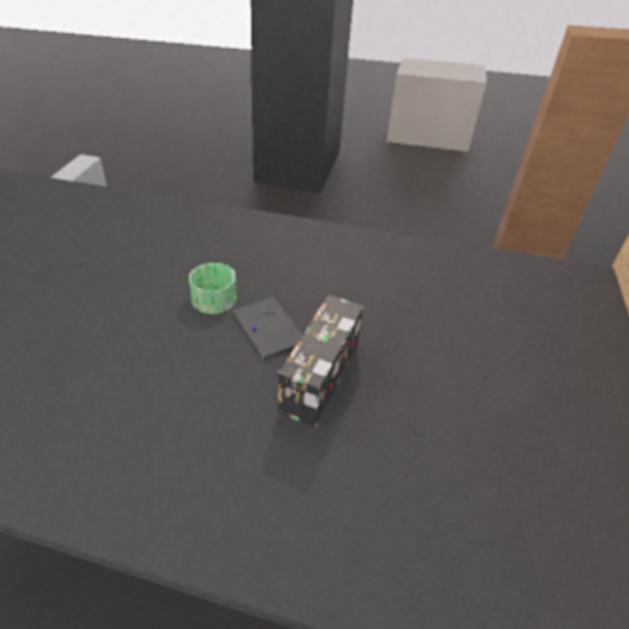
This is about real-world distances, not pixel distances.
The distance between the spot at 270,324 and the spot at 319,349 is 215 mm.
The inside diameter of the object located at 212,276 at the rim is 97 mm.
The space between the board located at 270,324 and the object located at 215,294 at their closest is 18 mm.
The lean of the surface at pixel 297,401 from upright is 0 deg.
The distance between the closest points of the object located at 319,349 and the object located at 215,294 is 220 mm.
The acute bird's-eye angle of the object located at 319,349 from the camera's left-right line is 67 deg.
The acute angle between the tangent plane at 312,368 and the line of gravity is 90 deg.
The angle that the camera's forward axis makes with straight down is 48 deg.
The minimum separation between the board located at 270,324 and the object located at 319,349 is 21 mm.
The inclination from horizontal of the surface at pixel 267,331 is 0 deg.
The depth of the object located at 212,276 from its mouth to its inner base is 62 mm.
